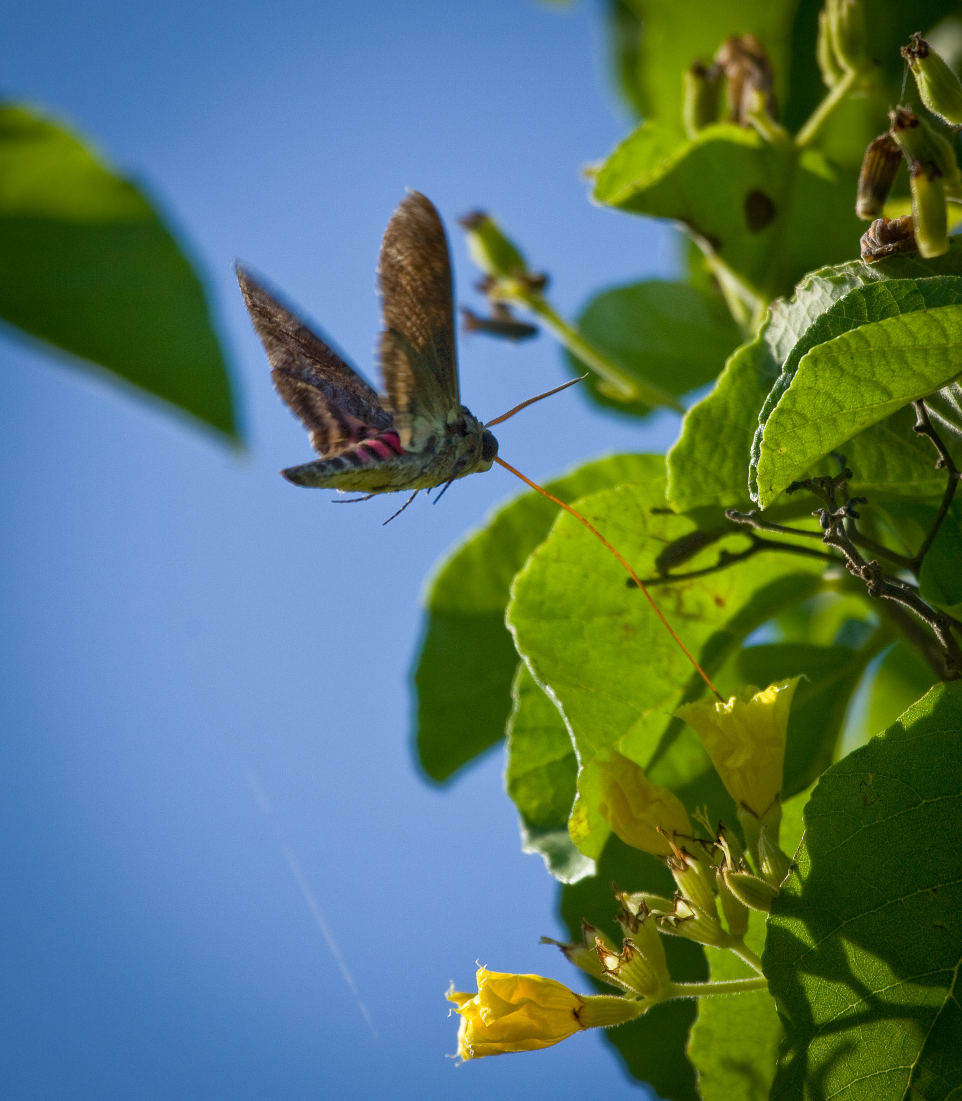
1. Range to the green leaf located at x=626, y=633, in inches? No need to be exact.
14
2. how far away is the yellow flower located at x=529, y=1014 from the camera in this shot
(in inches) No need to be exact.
12
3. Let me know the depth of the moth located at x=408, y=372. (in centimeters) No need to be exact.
27
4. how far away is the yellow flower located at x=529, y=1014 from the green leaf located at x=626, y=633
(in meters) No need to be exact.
0.08
